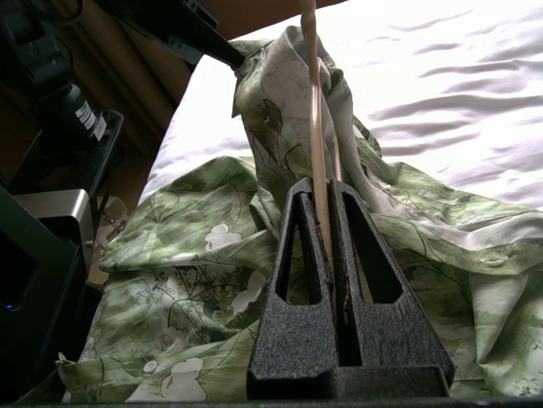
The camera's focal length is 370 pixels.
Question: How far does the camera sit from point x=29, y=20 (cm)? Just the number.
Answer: 54.1

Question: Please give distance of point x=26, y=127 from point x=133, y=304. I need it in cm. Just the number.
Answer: 165.5

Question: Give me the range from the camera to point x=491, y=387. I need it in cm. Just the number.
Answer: 21.1

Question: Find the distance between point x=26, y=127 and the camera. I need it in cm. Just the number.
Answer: 168.7

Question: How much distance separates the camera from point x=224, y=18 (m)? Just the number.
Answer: 1.371

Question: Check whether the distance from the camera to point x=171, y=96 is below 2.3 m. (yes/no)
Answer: yes

